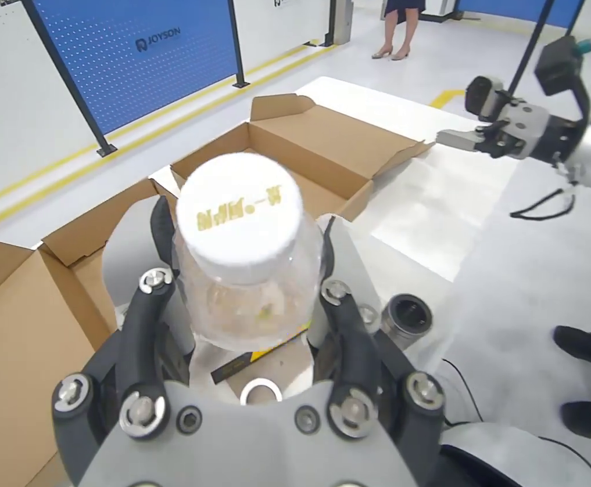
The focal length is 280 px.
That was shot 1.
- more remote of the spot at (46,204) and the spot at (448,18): spot at (448,18)
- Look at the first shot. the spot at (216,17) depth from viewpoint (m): 2.18
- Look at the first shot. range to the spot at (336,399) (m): 0.06
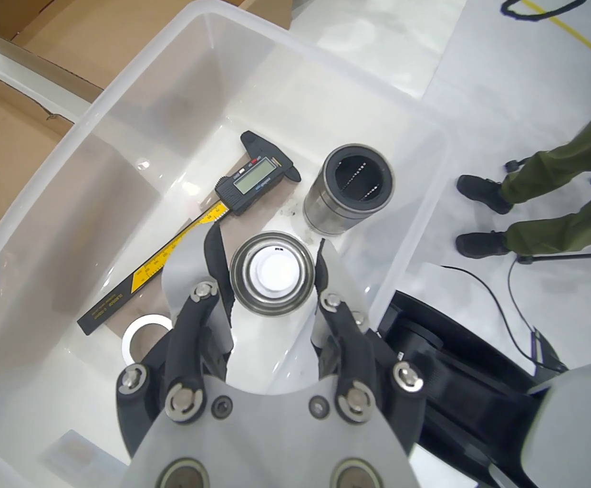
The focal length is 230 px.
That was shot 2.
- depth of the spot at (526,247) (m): 0.86
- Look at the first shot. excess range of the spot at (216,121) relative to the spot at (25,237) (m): 0.84
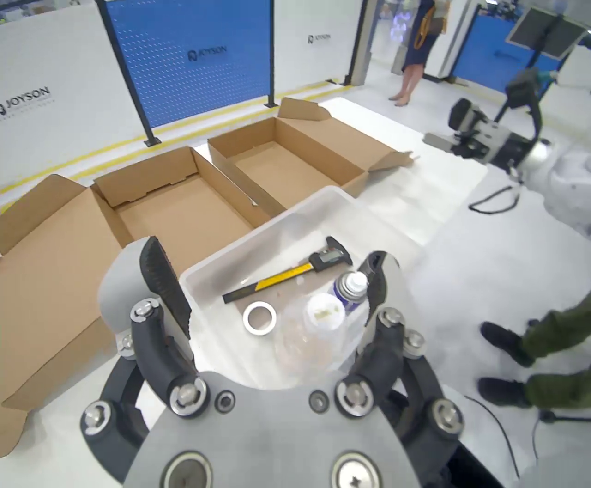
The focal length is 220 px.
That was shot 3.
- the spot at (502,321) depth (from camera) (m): 1.11
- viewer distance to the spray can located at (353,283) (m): 0.26
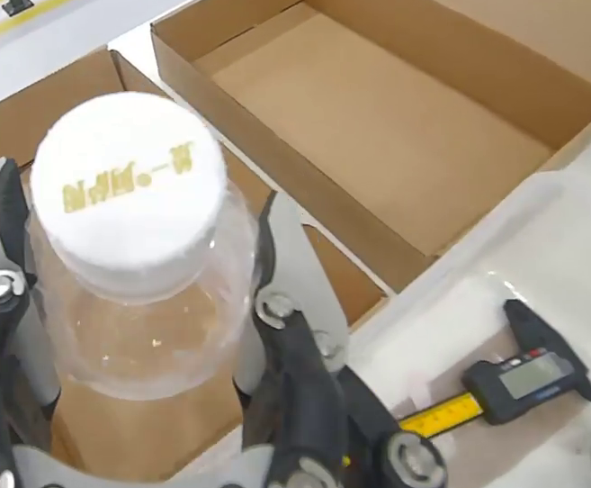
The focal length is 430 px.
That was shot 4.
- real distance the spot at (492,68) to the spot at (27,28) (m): 2.06
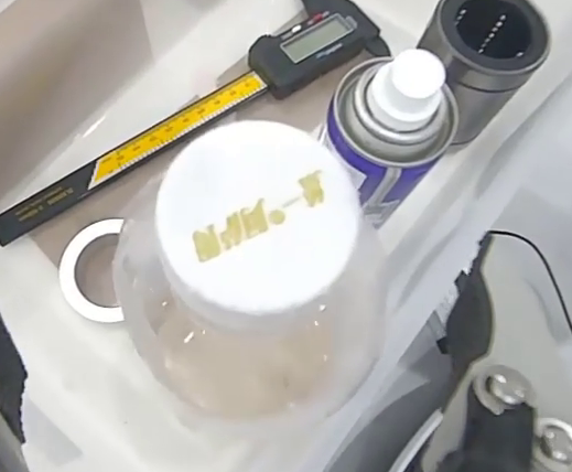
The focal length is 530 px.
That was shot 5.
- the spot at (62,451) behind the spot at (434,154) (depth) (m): 0.03
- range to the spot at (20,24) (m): 0.20
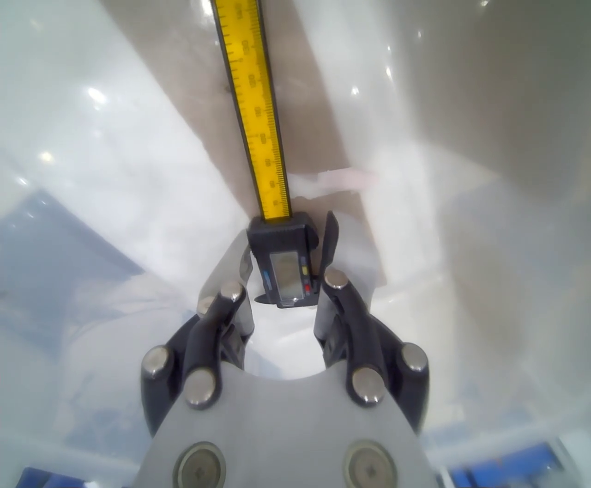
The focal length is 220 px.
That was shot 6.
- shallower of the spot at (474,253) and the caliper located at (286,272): caliper located at (286,272)
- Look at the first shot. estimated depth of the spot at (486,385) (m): 1.06
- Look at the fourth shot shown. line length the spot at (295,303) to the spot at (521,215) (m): 0.24
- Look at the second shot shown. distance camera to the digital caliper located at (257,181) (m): 0.20
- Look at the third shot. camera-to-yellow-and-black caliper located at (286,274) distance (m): 0.38
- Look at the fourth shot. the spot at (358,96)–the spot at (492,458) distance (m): 0.31
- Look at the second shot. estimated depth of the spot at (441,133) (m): 0.15
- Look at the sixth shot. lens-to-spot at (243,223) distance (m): 0.12
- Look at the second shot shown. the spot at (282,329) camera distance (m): 0.20
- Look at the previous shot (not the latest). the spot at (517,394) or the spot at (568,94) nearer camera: spot at (517,394)
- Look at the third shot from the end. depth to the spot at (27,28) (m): 1.68
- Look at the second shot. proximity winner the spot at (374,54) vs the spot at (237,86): spot at (237,86)
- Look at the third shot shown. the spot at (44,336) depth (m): 0.29
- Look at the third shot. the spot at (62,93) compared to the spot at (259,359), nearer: spot at (259,359)
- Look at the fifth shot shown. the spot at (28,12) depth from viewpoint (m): 0.20
